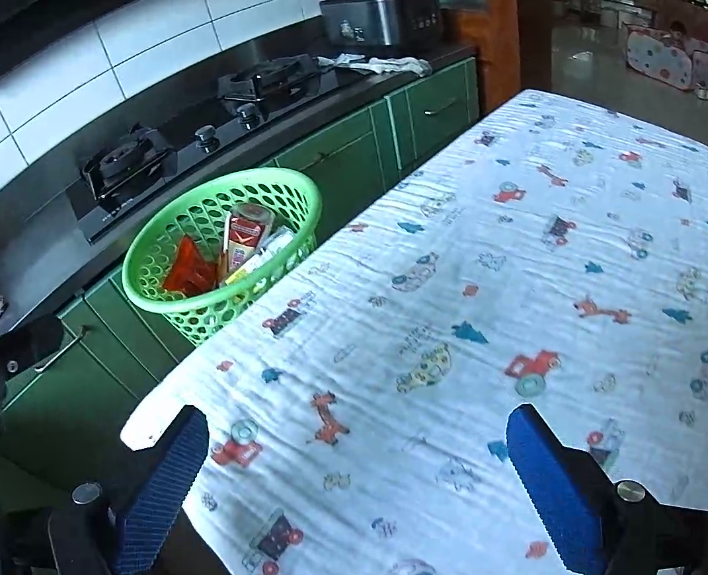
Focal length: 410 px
nearest to cam (the spot at (42, 177)|the printed cloth @ (587, 312)) = printed cloth @ (587, 312)
estimated depth of the spot at (519, 215) (cm) = 40.5
depth at the spot at (626, 289) (cm) = 31.0
z offset the spot at (532, 383) from the spot at (129, 540) (cm) = 21.2
